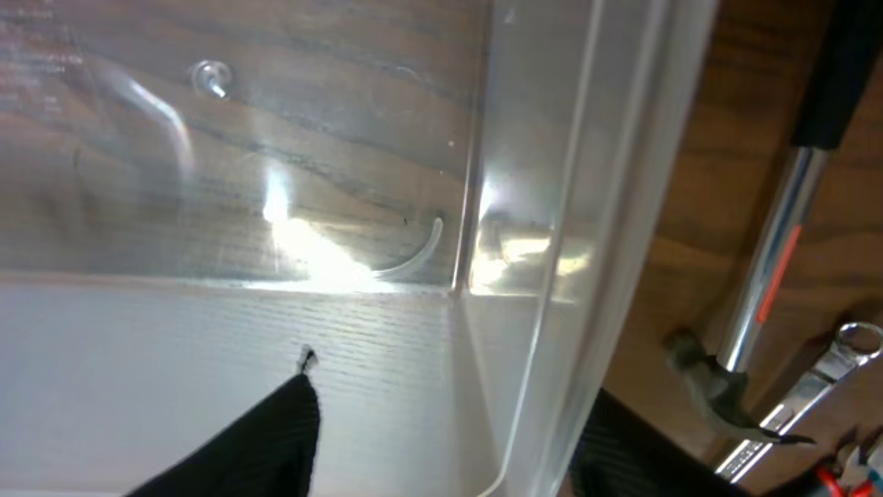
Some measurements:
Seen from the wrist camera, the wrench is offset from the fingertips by seventeen centimetres to the right.
